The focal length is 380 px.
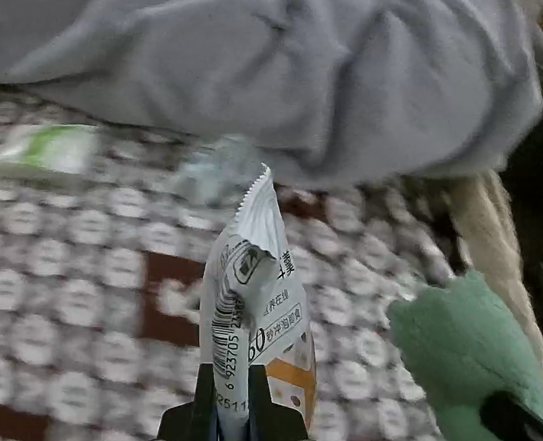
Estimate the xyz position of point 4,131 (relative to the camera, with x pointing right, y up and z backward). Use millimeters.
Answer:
(-218, 86, -258)

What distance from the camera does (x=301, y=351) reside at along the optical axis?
0.449 feet

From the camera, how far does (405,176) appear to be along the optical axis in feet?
1.206

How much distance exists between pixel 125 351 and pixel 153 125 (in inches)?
6.97

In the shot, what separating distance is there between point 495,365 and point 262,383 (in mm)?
105

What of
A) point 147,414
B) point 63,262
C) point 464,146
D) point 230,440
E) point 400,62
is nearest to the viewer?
point 230,440

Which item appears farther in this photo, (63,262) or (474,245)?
(474,245)

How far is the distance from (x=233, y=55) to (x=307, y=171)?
0.357ft

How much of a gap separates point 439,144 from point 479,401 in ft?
0.709

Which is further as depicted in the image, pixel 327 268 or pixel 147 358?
pixel 327 268

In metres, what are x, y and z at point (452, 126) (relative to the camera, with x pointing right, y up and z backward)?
(0.151, 0.083, -0.288)

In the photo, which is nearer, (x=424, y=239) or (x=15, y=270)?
(x=15, y=270)

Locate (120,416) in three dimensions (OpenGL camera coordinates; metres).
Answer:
(-0.079, -0.101, -0.168)

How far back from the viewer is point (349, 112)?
27.7 cm

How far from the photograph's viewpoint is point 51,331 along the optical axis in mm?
180

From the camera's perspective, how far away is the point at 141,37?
0.726 ft

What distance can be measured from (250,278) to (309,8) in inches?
8.84

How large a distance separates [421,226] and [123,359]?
28.6 cm

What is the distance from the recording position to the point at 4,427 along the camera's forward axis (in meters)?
0.136

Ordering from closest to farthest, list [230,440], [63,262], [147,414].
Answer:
[230,440] < [147,414] < [63,262]

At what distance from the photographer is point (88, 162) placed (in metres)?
0.254

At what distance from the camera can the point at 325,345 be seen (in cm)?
24.1

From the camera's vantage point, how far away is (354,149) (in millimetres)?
287
